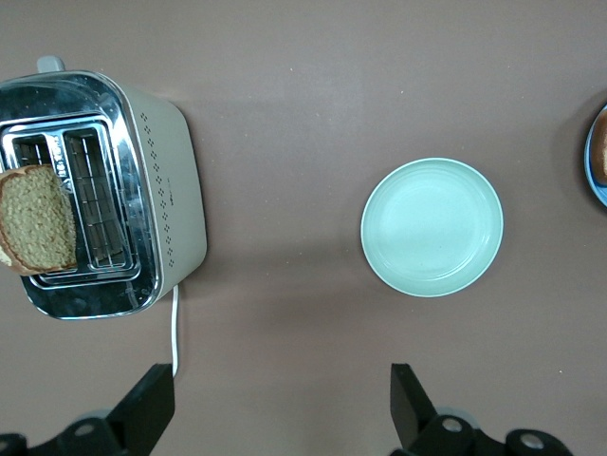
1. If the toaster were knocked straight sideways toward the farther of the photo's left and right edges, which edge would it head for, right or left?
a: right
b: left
a: right
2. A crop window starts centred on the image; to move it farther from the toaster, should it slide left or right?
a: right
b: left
a: right
